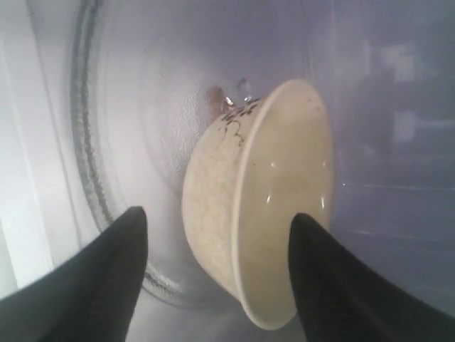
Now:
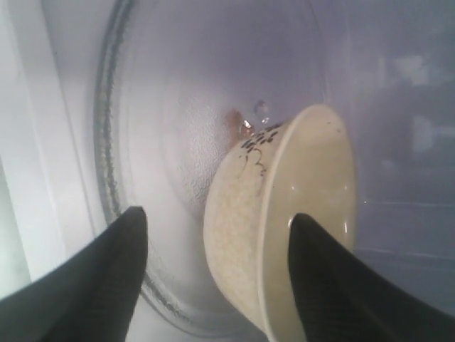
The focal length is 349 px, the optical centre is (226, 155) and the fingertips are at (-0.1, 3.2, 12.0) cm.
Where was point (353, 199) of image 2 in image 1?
[331, 175]
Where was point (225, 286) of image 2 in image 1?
[201, 254]
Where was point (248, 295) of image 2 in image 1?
[223, 262]
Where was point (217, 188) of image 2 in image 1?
[196, 159]
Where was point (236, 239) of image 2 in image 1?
[212, 208]
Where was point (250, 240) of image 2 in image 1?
[226, 208]
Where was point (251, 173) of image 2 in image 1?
[229, 144]
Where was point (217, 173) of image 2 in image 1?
[196, 145]
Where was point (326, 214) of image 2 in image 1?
[304, 190]
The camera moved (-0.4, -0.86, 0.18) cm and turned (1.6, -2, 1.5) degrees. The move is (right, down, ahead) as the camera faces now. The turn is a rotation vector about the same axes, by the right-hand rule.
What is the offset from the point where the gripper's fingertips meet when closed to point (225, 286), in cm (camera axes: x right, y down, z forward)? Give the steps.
In image 1: (201, 254)
Lens distortion: small
With the camera's turn undone = (201, 254) rotated by (-1.6, 2, -1.5) degrees = (216, 265)
Parallax in y = 265 - 286 = -21 px
Pixels from centre = 265 - 155 = 110 px
Depth = (focal length * move down - pixels from centre * move ahead) / parallax = (349 * (-0.86) - 110 * 0.18) / (-21) = (-300.14 - 19.8) / (-21) = -319.94 / (-21) = 15.2 cm
Right of the camera = (x - centre x) * depth / focal length = (225 - 226) * 15.2 / 349 = 0.0 cm
Down from the camera = (y - centre y) * depth / focal length = (286 - 155) * 15.2 / 349 = 5.7 cm
Offset = (right, down, depth) - fingertips = (0.0, 5.7, 15.2) - (-0.1, 3.2, 12.0) = (0.1, 2.5, 3.2) cm
Between the fingers? no
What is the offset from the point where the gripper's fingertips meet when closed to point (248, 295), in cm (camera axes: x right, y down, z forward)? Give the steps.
In image 1: (223, 262)
Lens distortion: small
With the camera's turn undone = (223, 262) rotated by (-1.6, 2, -1.5) degrees = (238, 273)
Parallax in y = 273 - 295 = -22 px
Pixels from centre = 273 - 155 = 118 px
Depth = (focal length * move down - pixels from centre * move ahead) / parallax = (349 * (-0.86) - 118 * 0.18) / (-22) = (-300.14 - 21.24) / (-22) = -321.38 / (-22) = 14.6 cm
Right of the camera = (x - centre x) * depth / focal length = (248 - 226) * 14.6 / 349 = 0.9 cm
Down from the camera = (y - centre y) * depth / focal length = (295 - 155) * 14.6 / 349 = 5.9 cm
Offset = (right, down, depth) - fingertips = (0.9, 5.9, 14.6) - (-0.1, 3.2, 12.0) = (1.0, 2.7, 2.6) cm
Between the fingers? no
